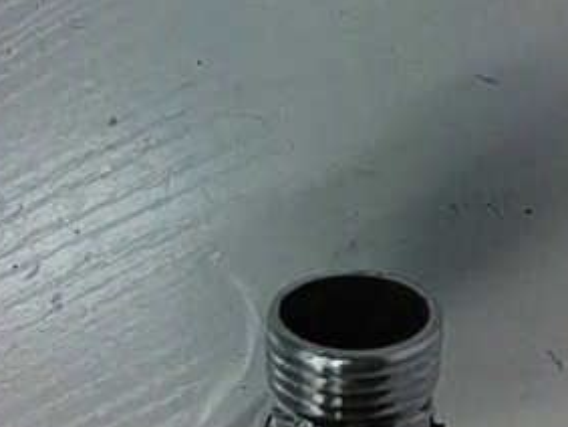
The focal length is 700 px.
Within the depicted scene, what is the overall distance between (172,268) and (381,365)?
3.15 inches

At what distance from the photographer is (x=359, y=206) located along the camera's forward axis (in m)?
0.153

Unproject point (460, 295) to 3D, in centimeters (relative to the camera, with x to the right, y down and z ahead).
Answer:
(4.1, 1.9, 15.7)

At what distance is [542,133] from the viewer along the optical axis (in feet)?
0.493

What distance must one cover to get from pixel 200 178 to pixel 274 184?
0.054ft

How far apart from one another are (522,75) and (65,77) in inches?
4.02

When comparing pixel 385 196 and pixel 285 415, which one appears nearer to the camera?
pixel 285 415

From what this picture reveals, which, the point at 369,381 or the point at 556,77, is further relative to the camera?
the point at 556,77

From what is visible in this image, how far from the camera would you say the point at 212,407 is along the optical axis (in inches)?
6.39

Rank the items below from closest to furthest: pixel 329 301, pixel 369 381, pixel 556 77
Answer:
pixel 369 381 → pixel 329 301 → pixel 556 77

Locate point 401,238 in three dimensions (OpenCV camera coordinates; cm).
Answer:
(2.6, 0.6, 15.4)

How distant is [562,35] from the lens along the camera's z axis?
146 mm

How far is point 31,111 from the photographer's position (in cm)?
14.8

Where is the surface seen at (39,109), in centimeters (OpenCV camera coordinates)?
(-5.5, -2.2, 14.8)

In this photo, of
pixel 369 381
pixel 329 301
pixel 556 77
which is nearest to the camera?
pixel 369 381

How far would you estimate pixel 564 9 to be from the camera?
0.474ft

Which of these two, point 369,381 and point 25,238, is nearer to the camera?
point 369,381

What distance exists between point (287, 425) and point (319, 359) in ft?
0.035

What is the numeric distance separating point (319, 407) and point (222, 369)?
0.252 feet

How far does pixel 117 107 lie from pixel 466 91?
0.077 meters

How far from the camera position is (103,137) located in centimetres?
14.9

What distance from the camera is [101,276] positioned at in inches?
6.12

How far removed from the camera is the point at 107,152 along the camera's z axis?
15.0cm
